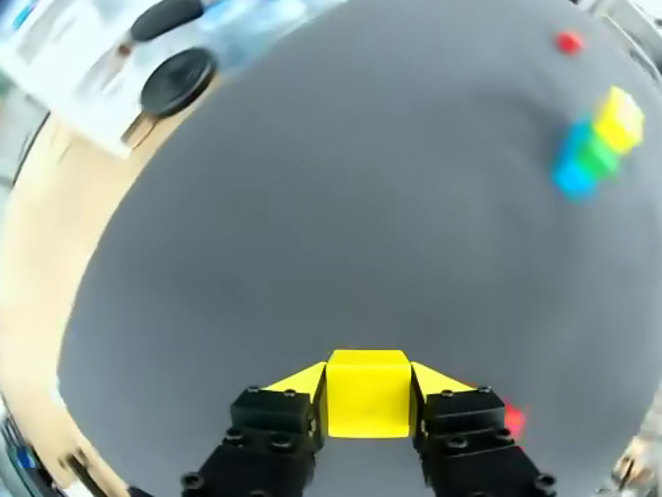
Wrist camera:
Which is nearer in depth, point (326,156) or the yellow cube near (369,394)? The yellow cube near (369,394) is closest.
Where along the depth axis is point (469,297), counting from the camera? Estimated at 19.0 centimetres.
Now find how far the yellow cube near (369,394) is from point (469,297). Somewhere around 13.3 centimetres.
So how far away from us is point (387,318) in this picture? It's about 19.2 centimetres away.
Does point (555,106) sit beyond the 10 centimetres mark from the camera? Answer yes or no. Yes.
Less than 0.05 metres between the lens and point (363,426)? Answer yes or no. No.
